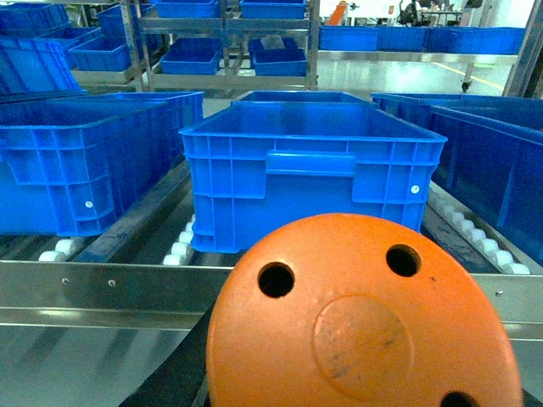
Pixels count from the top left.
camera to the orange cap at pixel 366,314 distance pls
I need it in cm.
6.9 cm.

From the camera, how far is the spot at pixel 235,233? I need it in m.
0.453 m.

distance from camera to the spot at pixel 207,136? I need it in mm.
397 mm.

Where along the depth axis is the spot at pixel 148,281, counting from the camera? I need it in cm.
41.0 cm.

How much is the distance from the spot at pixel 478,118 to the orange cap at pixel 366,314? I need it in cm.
65.5 cm.

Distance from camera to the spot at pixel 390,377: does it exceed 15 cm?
No.

